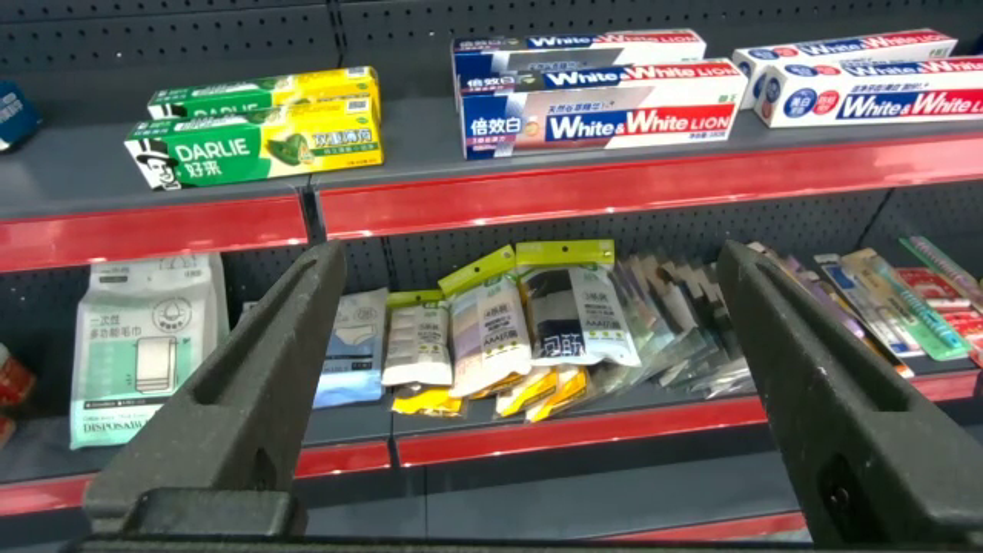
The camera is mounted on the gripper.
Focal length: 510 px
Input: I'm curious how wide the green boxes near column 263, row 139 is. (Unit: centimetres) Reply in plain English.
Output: Measured across, the green boxes near column 263, row 139 comes to 5.0 centimeters.
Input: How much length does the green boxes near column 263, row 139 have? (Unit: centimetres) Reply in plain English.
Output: Measured end to end, the green boxes near column 263, row 139 is approximately 18.5 centimeters.
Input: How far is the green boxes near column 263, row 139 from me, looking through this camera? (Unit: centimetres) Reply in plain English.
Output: From the viewpoint of this photo, the green boxes near column 263, row 139 is 38.7 centimeters away.
